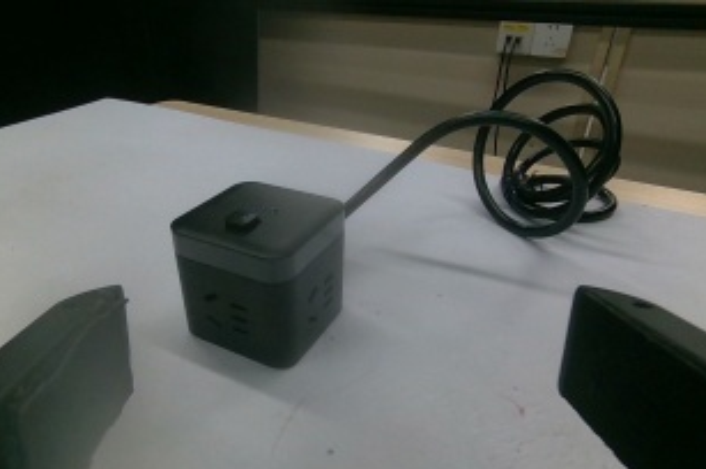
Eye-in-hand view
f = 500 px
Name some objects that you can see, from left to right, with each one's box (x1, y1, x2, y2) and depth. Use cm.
black cube power strip: [170, 182, 345, 368], 19.0 cm
black coiled cable: [345, 69, 621, 237], 32.1 cm
white wall socket: [497, 21, 534, 55], 123.2 cm
white wall socket: [529, 23, 573, 57], 121.4 cm

